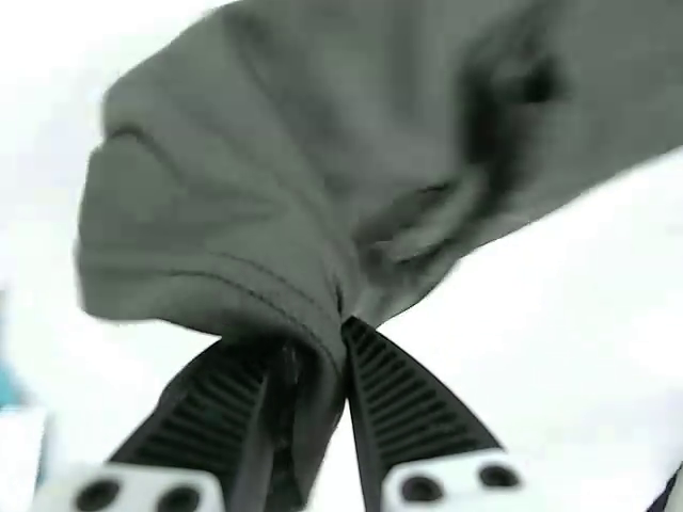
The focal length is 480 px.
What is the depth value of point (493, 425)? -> 25.1 cm.
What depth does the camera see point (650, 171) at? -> 20.7 cm.
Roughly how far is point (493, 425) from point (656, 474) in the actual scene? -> 9.6 cm.
